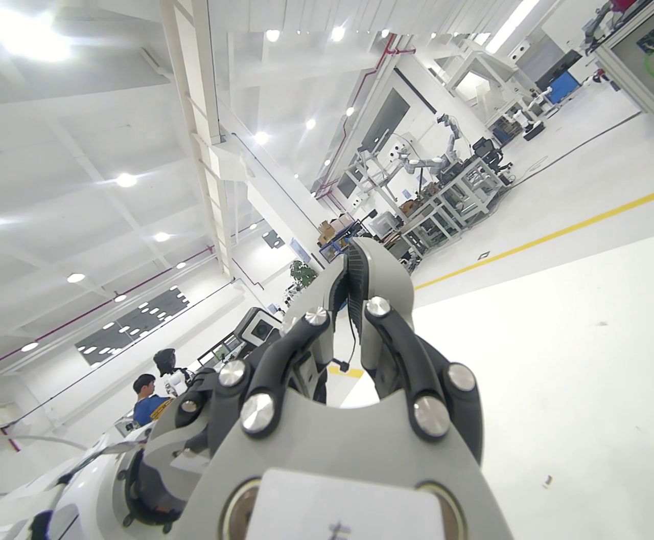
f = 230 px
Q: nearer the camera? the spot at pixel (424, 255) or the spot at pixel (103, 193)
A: The spot at pixel (424, 255)
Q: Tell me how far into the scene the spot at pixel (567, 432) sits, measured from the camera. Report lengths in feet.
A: Around 0.8 ft
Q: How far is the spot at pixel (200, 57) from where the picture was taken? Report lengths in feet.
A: Around 14.9 ft
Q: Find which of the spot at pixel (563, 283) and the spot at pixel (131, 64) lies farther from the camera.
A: The spot at pixel (131, 64)
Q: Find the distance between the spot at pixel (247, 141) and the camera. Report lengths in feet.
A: Around 21.9 ft
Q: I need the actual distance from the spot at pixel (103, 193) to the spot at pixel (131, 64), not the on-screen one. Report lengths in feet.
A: Around 12.2 ft
